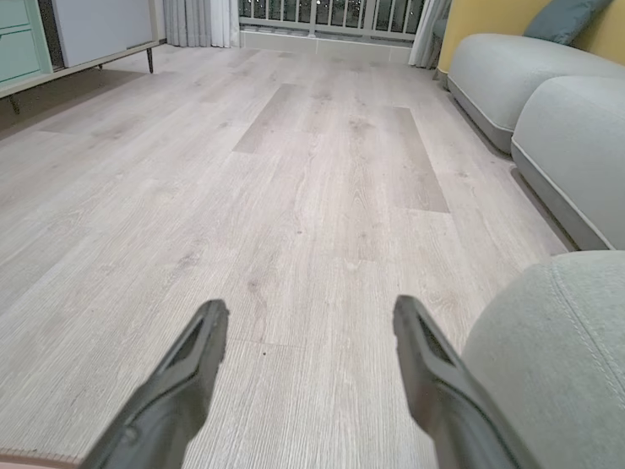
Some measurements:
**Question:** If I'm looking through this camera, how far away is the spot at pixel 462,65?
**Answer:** 231.0 centimetres

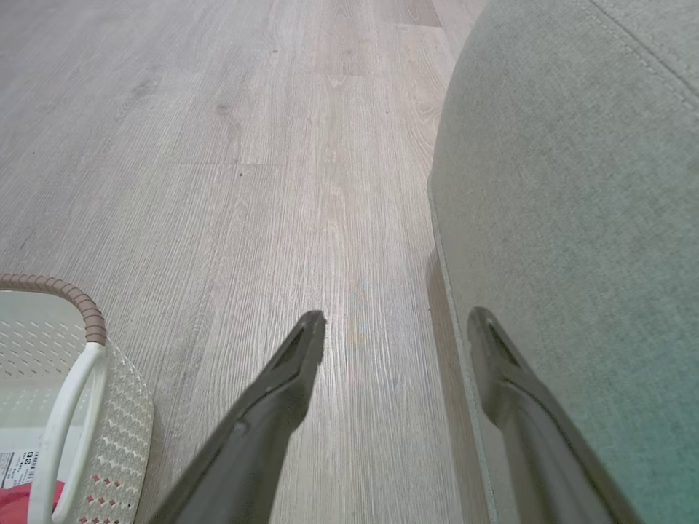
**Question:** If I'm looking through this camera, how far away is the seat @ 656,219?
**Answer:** 11.4 centimetres

